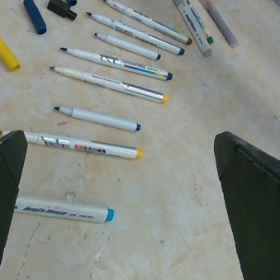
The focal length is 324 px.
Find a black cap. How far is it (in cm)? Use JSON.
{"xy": [61, 7], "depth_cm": 36.2}
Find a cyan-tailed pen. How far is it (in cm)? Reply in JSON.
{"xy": [63, 209], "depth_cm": 24.8}
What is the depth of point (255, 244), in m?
0.104
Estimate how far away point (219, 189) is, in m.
0.337
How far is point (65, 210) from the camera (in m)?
0.249
